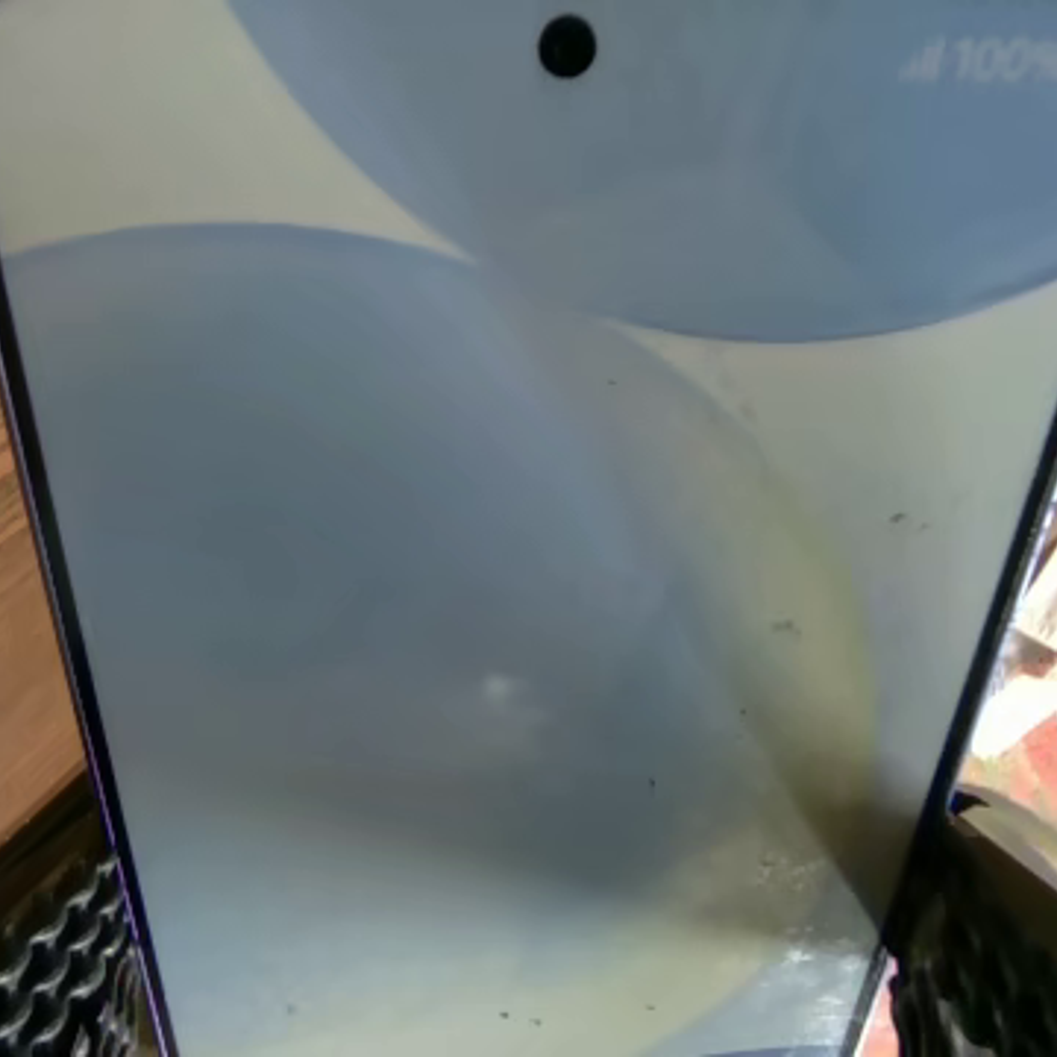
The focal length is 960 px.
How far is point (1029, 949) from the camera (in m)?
0.07
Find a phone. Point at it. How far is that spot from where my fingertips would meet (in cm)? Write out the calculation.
Where the fingertips would meet: at (469, 867), depth ≈ 9.5 cm
Phone: at (550, 318), depth ≈ 6.8 cm
Forward = object depth - fingertip depth = 6.8 - 9.5 = -2.7 cm
Right of the fingertips ≈ 0.6 cm
Down from the fingertips ≈ -4.9 cm
Distance = √(forward² + right² + down²) = √((-2.7)² + 0.6² + (-4.9)²) = 5.6 cm
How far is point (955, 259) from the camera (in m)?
0.07
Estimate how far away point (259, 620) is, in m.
0.08
